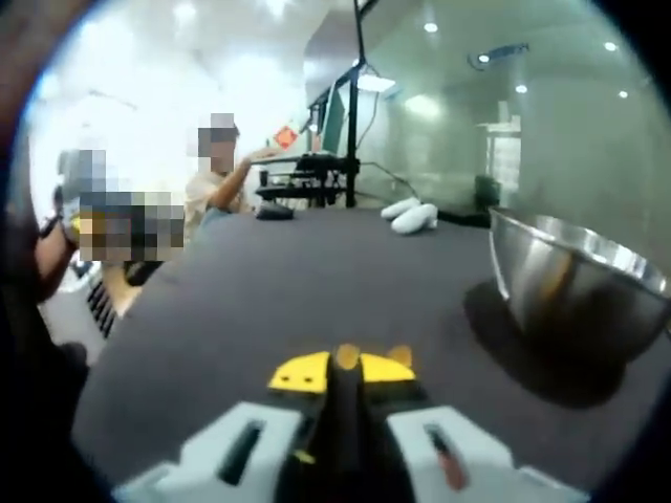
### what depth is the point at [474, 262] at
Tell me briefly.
Along the camera's viewing axis, the point at [474, 262] is 27.9 centimetres out.

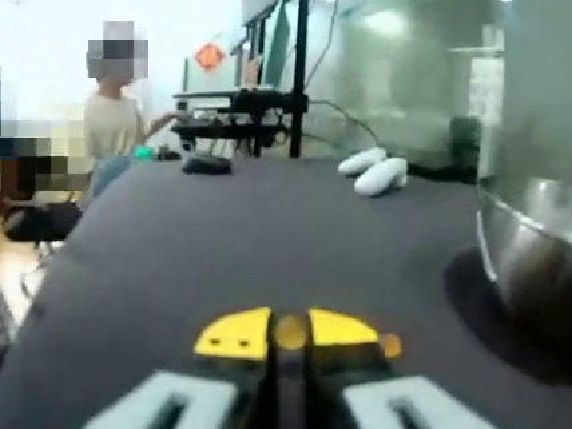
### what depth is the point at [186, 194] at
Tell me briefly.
Along the camera's viewing axis, the point at [186, 194] is 40.2 centimetres out.

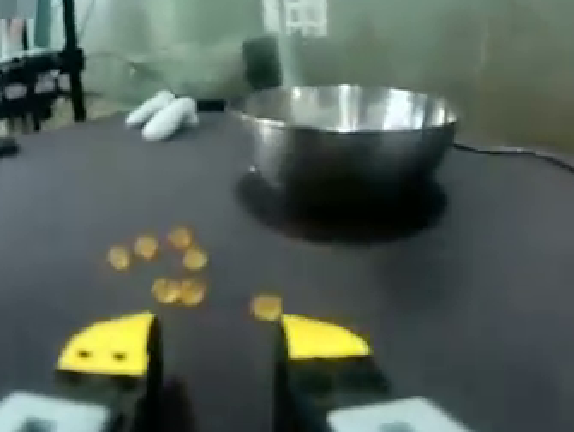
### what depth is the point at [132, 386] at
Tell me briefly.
Along the camera's viewing axis, the point at [132, 386] is 6.7 centimetres out.

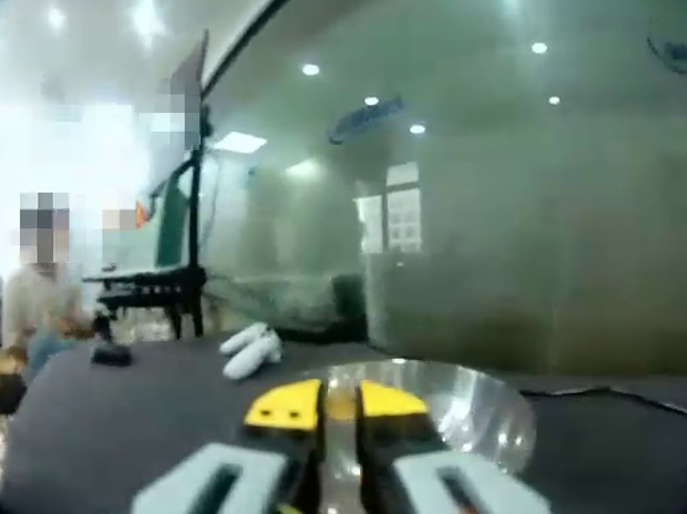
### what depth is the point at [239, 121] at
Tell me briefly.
Along the camera's viewing axis, the point at [239, 121] is 113.0 centimetres out.

